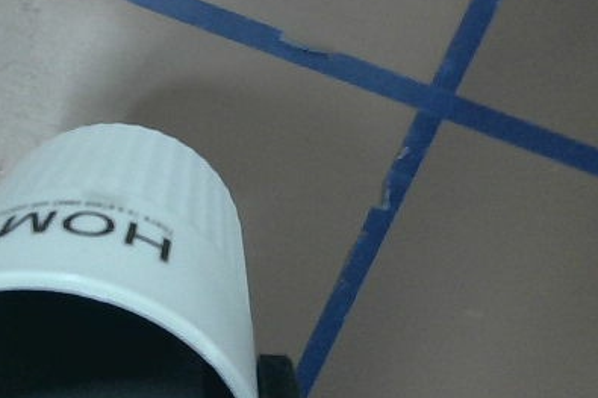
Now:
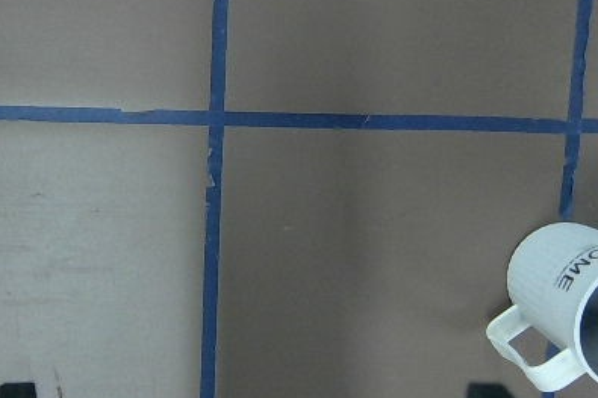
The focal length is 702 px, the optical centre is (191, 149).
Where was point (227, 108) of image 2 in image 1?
[463, 90]
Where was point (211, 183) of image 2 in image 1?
[382, 204]
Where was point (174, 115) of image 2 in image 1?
[368, 73]
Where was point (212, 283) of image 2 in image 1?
[323, 352]
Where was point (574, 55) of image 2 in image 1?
out of view
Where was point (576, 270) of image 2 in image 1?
out of view
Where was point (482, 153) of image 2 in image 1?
out of view
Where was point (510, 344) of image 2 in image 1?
out of view
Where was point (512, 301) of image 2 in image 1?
out of view
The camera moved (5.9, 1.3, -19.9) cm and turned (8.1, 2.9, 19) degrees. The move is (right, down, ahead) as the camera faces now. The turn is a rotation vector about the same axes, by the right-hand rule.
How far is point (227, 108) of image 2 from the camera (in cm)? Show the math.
Same point in image 1: (463, 90)
Lens distortion: small
Corrected for the turn = (463, 90) rotated by (-8.1, -2.9, -19) degrees = (404, 111)
Parallax in x = 404 - 227 = 177 px
Pixels from centre = 404 - 191 = 213 px
Depth = (focal length * move right - pixels from centre * move ahead) / parallax = (702 * 5.9 - 213 * (-19.9)) / 177 = (4141.8 - (-4238.7)) / 177 = 8380.5 / 177 = 47.3 cm
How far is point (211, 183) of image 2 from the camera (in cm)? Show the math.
Same point in image 1: (382, 204)
Lens distortion: small
Corrected for the turn = (382, 204) rotated by (-8.1, -2.9, -19) degrees = (371, 242)
Parallax in x = 371 - 211 = 160 px
Pixels from centre = 371 - 191 = 180 px
Depth = (focal length * move right - pixels from centre * move ahead) / parallax = (702 * 5.9 - 180 * (-19.9)) / 160 = (4141.8 - (-3582)) / 160 = 7723.8 / 160 = 48.3 cm
